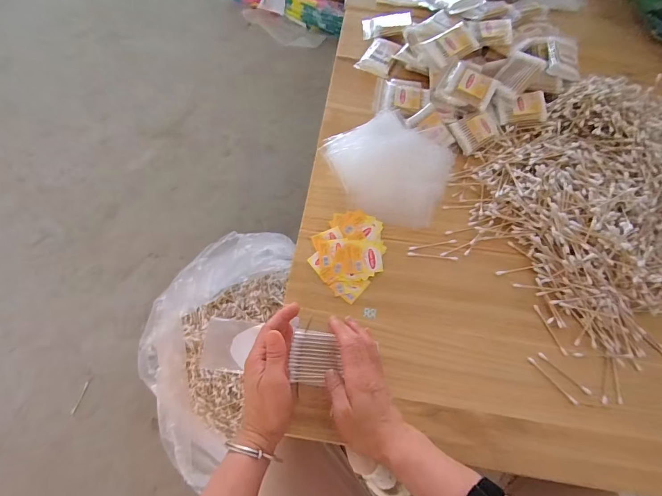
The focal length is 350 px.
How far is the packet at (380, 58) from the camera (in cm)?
63.5
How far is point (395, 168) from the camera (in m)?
0.52
